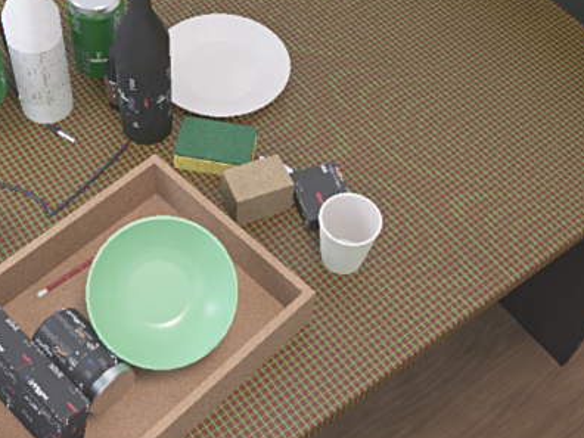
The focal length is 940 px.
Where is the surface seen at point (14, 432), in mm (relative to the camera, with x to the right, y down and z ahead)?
(-329, 252, 1122)

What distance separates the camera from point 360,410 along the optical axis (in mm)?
2074

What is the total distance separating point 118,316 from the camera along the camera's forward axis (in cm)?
116.2

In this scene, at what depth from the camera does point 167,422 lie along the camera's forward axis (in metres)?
1.070

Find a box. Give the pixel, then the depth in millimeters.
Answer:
(27, 381), 1060 millimeters

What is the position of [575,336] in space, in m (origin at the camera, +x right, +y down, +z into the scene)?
(0.616, 0.255, 2.070)

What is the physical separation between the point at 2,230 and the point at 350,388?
0.515 metres

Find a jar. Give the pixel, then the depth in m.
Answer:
(93, 19), 1.336 m

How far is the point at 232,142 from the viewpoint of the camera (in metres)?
1.349

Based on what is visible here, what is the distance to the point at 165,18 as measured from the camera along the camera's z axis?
1.531 m

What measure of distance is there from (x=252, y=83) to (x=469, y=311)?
1.603 ft

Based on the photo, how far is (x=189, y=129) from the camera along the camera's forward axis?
4.452ft

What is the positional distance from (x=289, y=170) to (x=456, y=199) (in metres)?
0.246

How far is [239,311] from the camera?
1.236m

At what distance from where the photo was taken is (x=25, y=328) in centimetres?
119.8
